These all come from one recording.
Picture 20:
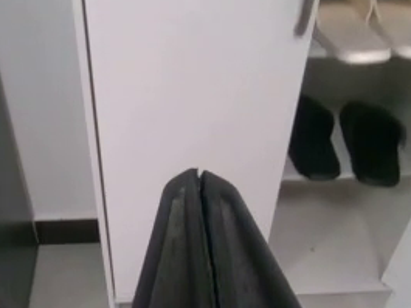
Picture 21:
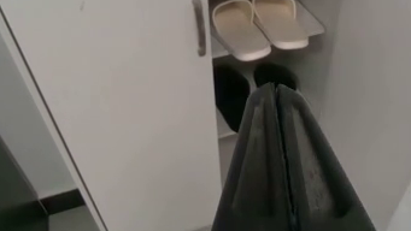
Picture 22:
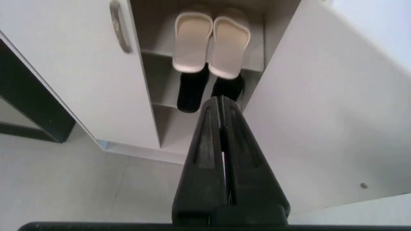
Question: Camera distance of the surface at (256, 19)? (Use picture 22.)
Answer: 57.6 cm

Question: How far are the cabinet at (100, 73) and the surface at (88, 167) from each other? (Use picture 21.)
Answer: 18.0 cm

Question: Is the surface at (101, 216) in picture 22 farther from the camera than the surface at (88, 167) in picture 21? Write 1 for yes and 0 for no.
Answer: 1

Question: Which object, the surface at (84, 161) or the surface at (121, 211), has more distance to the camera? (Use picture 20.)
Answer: The surface at (84, 161)

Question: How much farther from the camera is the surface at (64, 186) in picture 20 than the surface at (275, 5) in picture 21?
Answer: 25.1 cm

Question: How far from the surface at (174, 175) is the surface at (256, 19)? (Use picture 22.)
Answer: 73.8 cm

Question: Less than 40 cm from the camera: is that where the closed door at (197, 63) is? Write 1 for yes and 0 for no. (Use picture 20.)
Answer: 0

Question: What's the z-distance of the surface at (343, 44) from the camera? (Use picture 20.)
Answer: 64.0 cm

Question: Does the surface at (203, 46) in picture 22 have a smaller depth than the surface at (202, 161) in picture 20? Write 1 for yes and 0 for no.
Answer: 1

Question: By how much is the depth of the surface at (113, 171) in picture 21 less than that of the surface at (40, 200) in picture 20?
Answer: 31.3 cm

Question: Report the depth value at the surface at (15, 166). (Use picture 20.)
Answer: 87.9 cm

